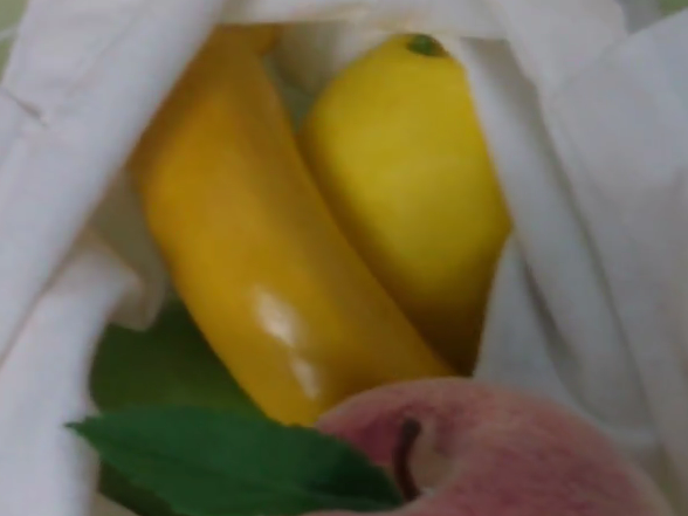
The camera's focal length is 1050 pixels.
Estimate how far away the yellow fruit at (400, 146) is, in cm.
23.2
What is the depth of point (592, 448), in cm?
16.7
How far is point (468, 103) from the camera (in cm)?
22.6
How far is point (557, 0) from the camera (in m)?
0.186
